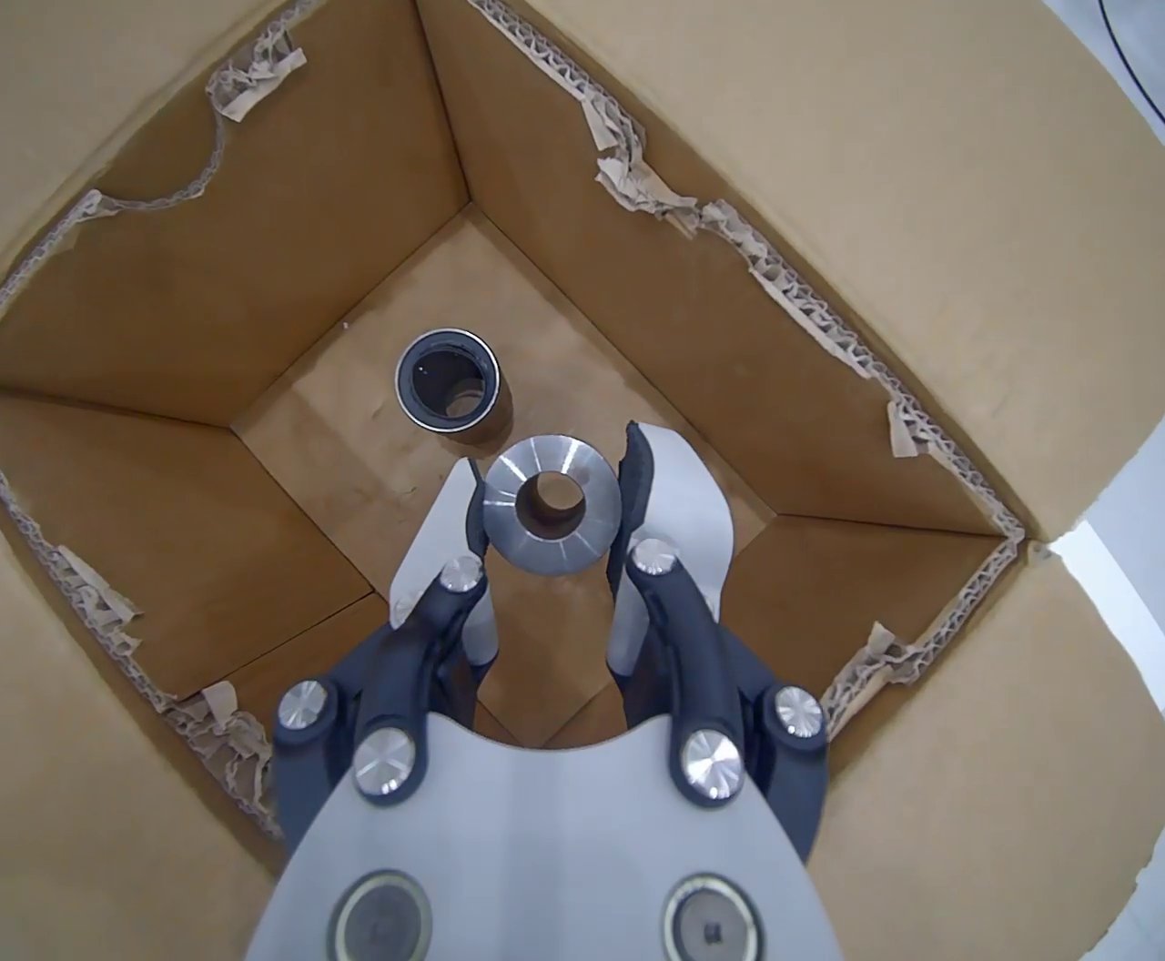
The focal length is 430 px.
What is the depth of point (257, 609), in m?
0.175
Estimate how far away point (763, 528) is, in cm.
27.3
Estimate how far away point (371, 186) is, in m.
0.212
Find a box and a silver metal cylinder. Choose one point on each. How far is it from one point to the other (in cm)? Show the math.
Box: at (856, 248), depth ~ 12.1 cm
Silver metal cylinder: at (564, 471), depth ~ 11.2 cm
Offset across the image ~ 10.8 cm
Depth offset = 12.1 - 11.2 = 0.9 cm
Total distance = sqrt(offset across the image**2 + depth offset**2) = sqrt(10.8**2 + 0.9**2) = 10.8 cm
